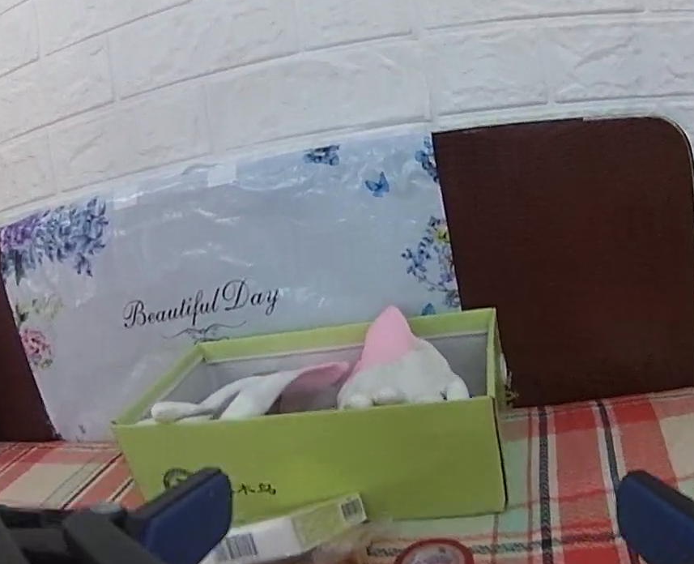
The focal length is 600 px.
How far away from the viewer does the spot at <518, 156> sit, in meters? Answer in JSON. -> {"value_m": 0.466}
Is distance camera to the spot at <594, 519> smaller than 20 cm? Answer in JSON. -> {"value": false}
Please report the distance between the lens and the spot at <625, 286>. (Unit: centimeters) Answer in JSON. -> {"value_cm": 46.6}
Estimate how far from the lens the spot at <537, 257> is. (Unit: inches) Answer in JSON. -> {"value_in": 18.8}
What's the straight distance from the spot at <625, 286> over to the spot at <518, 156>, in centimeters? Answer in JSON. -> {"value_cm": 14.1}
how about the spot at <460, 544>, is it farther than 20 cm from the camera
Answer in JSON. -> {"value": true}
